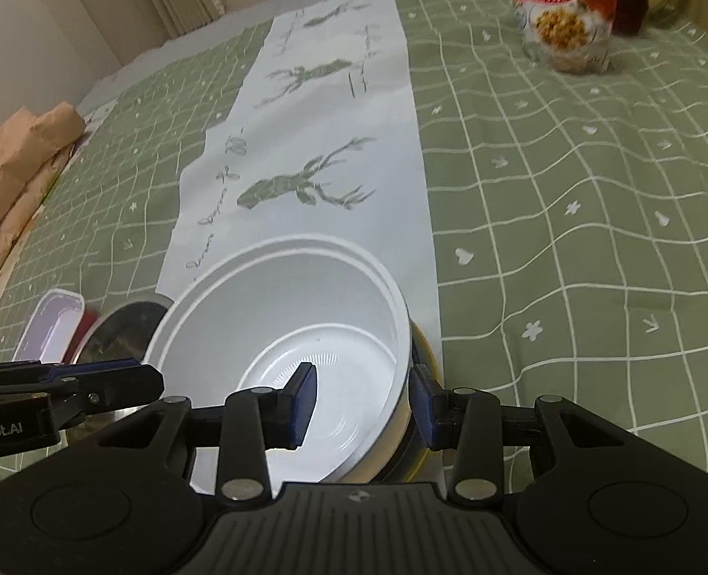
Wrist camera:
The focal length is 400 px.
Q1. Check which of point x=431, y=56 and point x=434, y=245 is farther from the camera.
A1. point x=431, y=56

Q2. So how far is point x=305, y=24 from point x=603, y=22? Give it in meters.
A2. 0.619 meters

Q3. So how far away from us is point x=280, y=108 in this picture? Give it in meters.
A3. 0.464 meters

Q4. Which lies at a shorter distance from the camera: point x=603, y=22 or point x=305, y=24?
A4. point x=603, y=22

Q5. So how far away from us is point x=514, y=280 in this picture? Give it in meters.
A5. 0.274 meters

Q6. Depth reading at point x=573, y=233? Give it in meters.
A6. 0.244 meters

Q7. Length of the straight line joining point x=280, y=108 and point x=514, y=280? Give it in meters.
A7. 0.362 meters

